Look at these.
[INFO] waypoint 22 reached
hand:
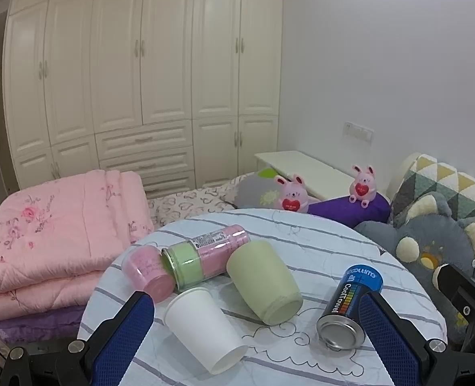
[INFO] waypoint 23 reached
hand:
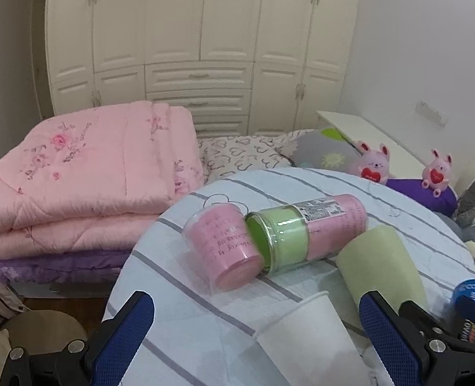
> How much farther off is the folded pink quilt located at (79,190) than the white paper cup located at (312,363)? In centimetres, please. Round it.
48 centimetres.
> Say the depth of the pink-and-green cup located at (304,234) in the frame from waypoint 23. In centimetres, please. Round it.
23 centimetres.
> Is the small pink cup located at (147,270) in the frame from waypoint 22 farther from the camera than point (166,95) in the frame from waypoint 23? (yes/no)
No.
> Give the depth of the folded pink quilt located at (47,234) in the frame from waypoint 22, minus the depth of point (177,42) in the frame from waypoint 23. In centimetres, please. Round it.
-72 centimetres.
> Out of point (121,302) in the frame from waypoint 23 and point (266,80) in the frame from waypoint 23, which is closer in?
Point (121,302) in the frame from waypoint 23.
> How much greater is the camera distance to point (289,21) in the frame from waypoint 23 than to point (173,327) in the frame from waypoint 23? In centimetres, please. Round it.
128 centimetres.
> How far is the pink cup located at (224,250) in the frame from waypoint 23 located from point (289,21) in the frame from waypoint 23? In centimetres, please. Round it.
186 centimetres.
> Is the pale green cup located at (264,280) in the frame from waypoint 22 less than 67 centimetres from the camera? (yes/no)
Yes.
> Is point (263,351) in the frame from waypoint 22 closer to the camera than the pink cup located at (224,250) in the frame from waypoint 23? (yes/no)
No.
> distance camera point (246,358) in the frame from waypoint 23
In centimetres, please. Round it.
18 centimetres.
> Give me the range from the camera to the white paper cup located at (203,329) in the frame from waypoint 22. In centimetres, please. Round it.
23 centimetres.
